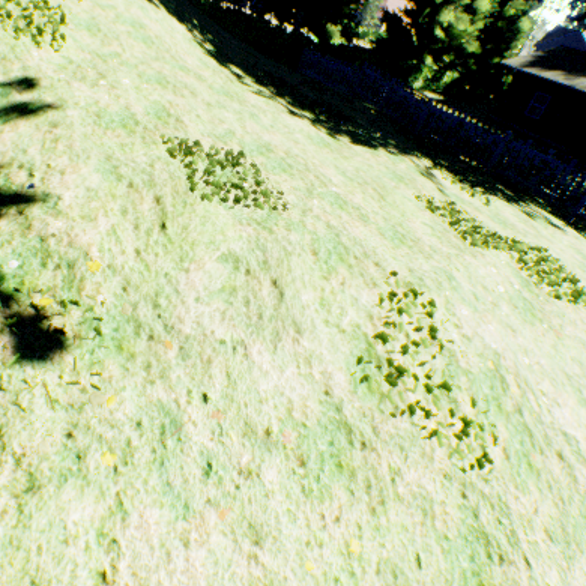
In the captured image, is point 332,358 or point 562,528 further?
point 562,528

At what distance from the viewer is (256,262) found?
4.58 metres

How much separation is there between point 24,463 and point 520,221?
9.93 m

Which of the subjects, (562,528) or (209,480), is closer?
(209,480)

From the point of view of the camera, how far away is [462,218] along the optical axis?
841 centimetres

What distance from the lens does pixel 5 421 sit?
3053 millimetres

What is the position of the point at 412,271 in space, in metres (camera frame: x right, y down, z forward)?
(1.35, -0.30, 5.83)

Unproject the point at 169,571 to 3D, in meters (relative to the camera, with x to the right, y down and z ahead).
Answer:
(-0.79, 1.70, 3.22)

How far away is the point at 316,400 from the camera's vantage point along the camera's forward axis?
4306mm

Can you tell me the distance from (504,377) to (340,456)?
2254 millimetres

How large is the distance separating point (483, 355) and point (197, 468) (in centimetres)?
328

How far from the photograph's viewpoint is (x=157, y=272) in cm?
430

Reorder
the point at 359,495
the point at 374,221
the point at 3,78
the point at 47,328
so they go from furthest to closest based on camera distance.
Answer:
the point at 374,221
the point at 3,78
the point at 359,495
the point at 47,328

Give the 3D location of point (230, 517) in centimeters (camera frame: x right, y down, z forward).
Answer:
(-45, 150, 354)

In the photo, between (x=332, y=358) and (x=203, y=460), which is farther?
(x=332, y=358)

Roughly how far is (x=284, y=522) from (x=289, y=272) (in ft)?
6.92

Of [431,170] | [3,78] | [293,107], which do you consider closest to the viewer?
[3,78]

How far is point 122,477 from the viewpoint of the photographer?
323 cm

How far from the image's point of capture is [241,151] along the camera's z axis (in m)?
6.12

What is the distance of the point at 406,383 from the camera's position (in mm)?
4699

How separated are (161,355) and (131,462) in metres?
0.85

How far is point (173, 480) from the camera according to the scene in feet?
11.2

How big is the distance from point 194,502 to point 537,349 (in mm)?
4539
